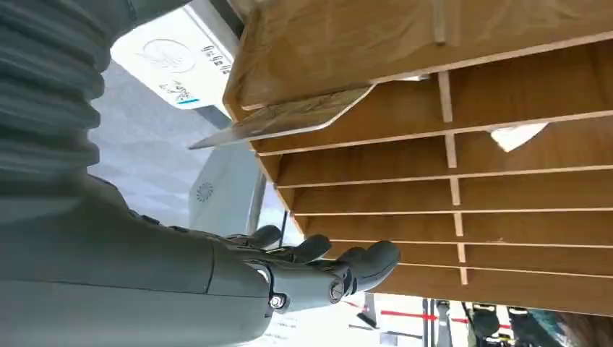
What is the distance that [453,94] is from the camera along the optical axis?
5.42 inches

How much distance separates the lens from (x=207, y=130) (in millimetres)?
1932

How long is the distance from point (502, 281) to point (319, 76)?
179mm

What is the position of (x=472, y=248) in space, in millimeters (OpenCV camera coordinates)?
(104, 46, 195)

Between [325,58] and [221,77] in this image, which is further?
[221,77]

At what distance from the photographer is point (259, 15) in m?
0.18

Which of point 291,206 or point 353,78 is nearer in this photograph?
point 353,78

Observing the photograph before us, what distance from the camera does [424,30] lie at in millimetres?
125

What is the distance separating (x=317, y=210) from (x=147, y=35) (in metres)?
0.14

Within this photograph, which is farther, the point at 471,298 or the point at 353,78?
the point at 471,298

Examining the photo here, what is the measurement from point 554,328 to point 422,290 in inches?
32.21

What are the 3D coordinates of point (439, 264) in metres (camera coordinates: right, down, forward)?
(0.085, 0.057, 0.199)

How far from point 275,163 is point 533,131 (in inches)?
5.12

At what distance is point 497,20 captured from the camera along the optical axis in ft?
0.37

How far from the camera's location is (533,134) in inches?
5.20

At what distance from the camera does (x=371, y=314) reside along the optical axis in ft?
10.68

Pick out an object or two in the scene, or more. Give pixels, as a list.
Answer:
- thin card [285,121]
- white slip [517,134]

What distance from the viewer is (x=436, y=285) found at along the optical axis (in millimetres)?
218
